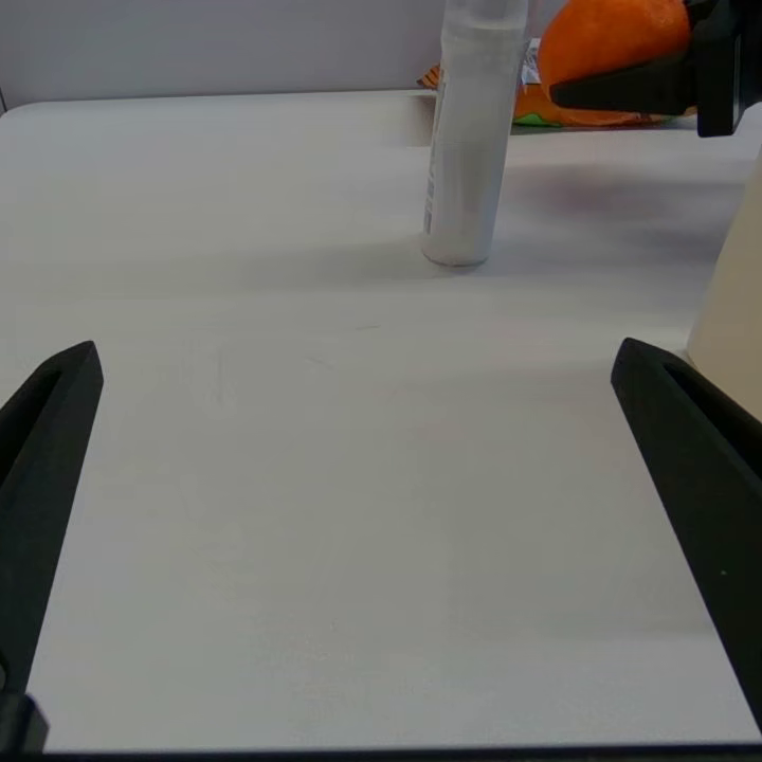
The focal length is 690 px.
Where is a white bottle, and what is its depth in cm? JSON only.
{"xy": [453, 234], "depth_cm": 40.1}
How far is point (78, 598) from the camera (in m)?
0.243
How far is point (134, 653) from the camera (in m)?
0.225
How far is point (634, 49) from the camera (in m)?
0.388
